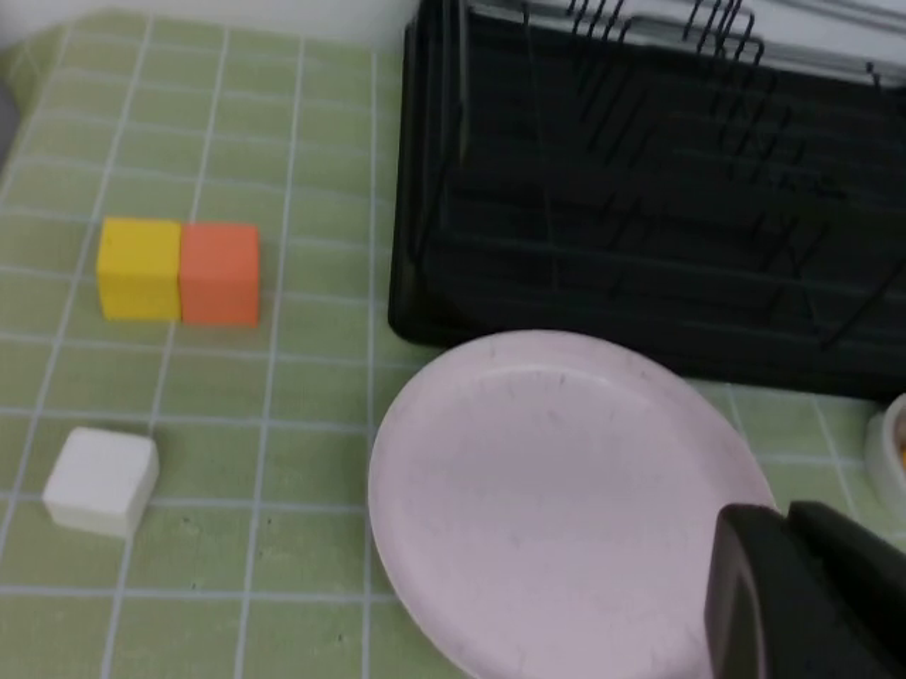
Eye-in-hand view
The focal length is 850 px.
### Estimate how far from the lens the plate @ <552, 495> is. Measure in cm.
40.7 cm

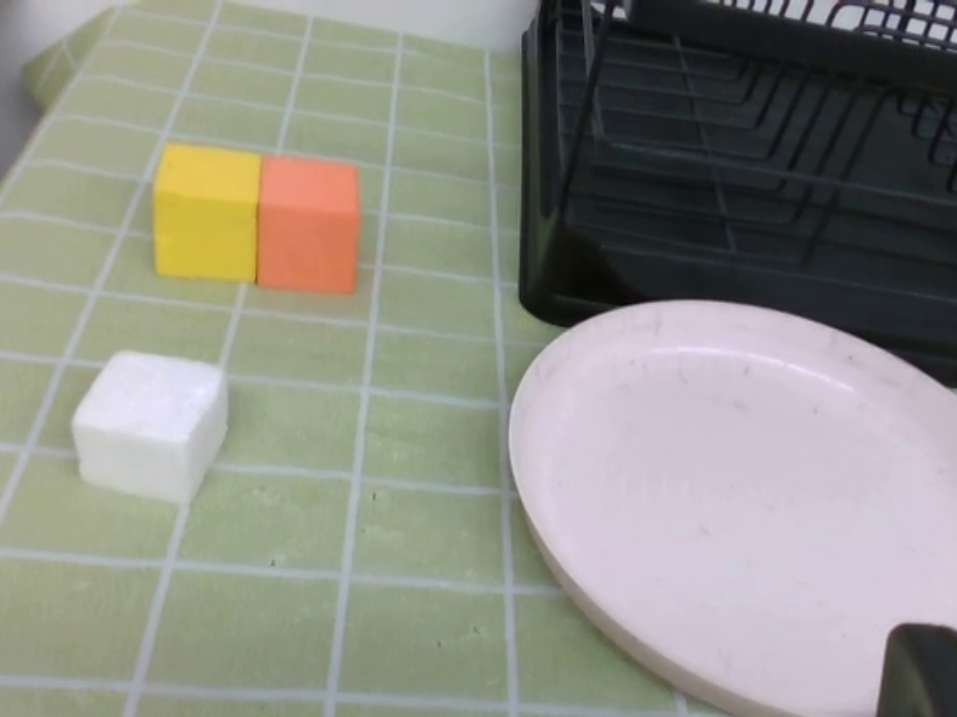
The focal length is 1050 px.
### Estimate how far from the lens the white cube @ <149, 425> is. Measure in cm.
30.8 cm

